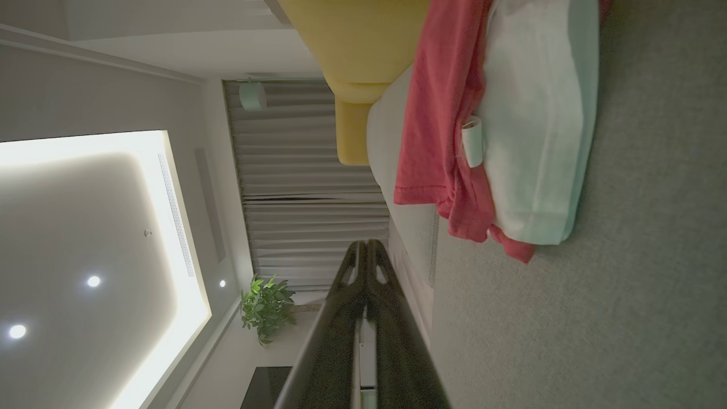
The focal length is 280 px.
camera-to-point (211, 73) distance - 2.83 m
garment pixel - (510, 131)
